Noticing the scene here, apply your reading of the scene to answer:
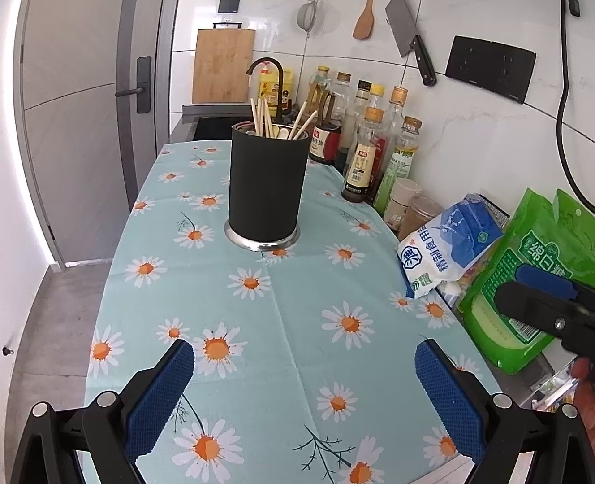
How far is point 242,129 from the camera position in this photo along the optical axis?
373 millimetres

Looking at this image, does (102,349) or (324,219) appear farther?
(324,219)

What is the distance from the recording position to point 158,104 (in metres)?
1.070

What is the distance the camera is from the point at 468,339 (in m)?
0.312

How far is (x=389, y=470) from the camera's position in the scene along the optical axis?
176 millimetres

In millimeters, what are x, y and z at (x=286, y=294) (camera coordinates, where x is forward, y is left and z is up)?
(342, 14, -66)

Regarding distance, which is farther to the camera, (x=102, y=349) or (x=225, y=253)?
(x=225, y=253)

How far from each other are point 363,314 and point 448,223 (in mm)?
192

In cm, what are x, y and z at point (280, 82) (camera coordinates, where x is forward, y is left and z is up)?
(102.5, 7.5, 67.0)

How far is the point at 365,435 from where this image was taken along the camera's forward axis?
20.7cm

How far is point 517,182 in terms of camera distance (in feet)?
0.973

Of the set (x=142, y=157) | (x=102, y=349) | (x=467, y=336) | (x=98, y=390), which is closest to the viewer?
(x=98, y=390)

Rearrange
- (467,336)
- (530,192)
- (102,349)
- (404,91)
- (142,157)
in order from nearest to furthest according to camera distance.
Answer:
(102,349)
(530,192)
(467,336)
(404,91)
(142,157)

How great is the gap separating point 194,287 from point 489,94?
0.521 metres

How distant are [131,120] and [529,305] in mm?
1476

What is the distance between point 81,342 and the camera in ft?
3.415

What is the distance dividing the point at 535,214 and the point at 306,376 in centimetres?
33.2

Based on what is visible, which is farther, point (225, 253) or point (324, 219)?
point (324, 219)

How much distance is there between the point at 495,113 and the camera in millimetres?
311

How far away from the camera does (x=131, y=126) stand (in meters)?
1.087

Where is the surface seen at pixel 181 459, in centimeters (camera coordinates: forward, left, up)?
(16.5, 10.2, -18.0)

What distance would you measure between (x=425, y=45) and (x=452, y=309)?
510mm

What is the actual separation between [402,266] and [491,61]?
0.380 metres
